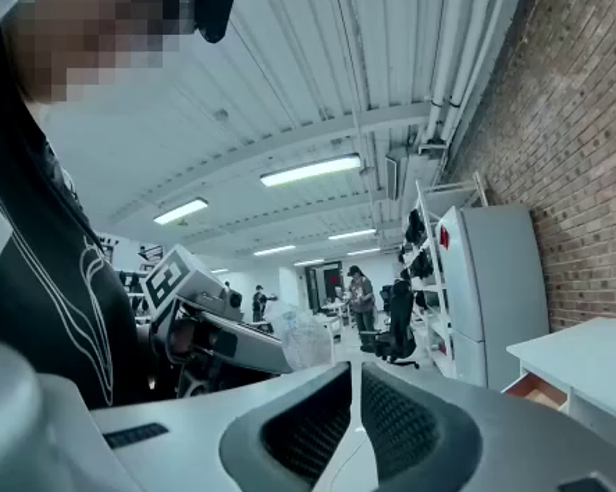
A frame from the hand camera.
The point at (451, 282) lies at roughly 1.37 meters from the camera.
Measured from the camera, the closer of the point at (292, 131) and the point at (499, 198) is the point at (499, 198).
The point at (238, 186) appears at a camera distance of 3.60 meters.
The camera's distance to the point at (505, 282) comes out to 0.95 meters.
